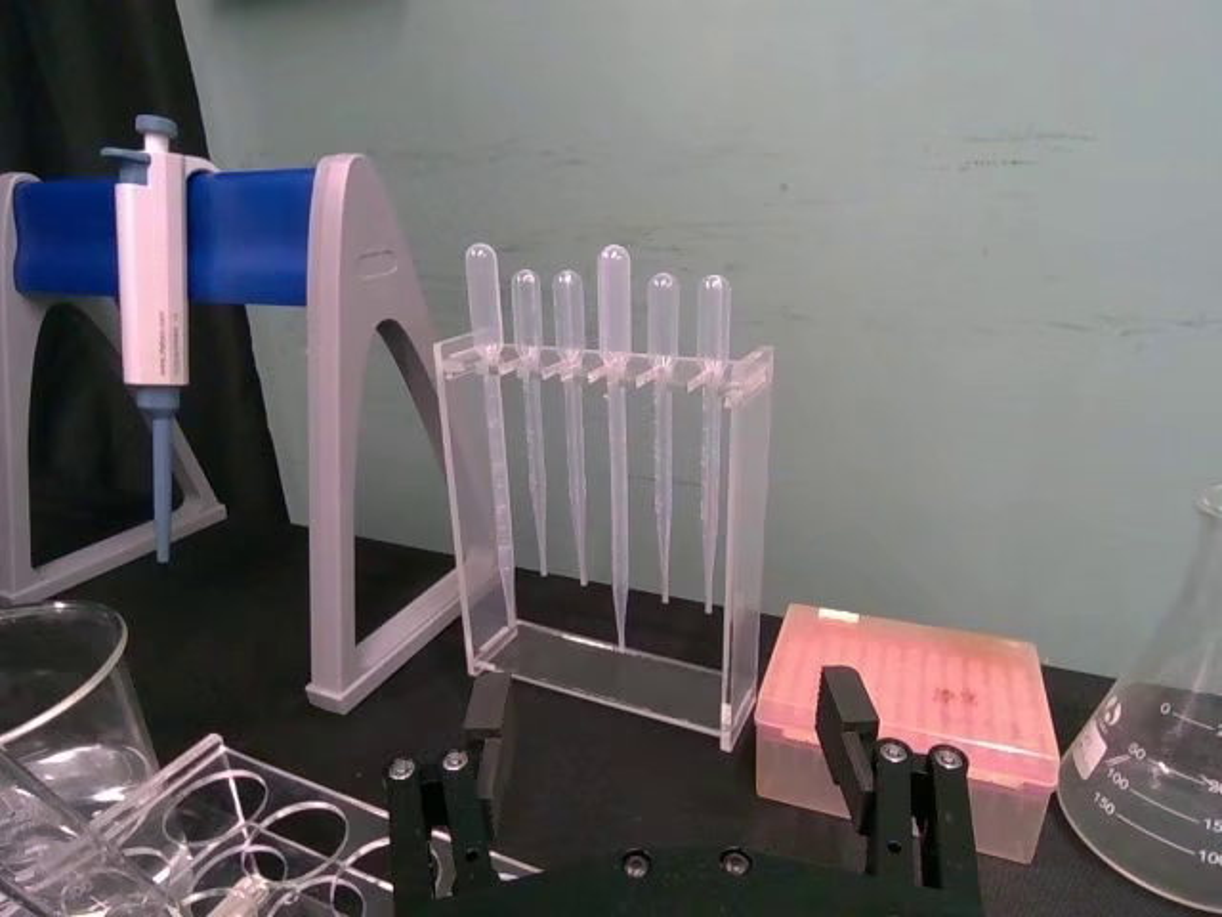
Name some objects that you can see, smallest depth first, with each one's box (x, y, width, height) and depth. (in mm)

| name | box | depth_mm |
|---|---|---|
| glass beaker | [0, 602, 157, 216] | 222 |
| glass Erlenmeyer flask | [1058, 485, 164, 428] | 274 |
| clear plastic transfer pipette | [697, 275, 34, 338] | 303 |
| pink pipette tip box | [756, 604, 304, 260] | 309 |
| clear acrylic pipette rack | [435, 245, 338, 506] | 309 |
| clear plastic transfer pipette | [638, 273, 42, 331] | 311 |
| white blue micropipette | [598, 245, 34, 405] | 323 |
| clear plastic transfer pipette | [552, 269, 36, 317] | 341 |
| clear plastic transfer pipette | [510, 269, 38, 308] | 345 |
| clear plastic transfer pipette | [466, 243, 50, 376] | 349 |
| blue white pipette stand | [0, 118, 460, 595] | 352 |
| white blue micropipette | [103, 115, 107, 449] | 379 |

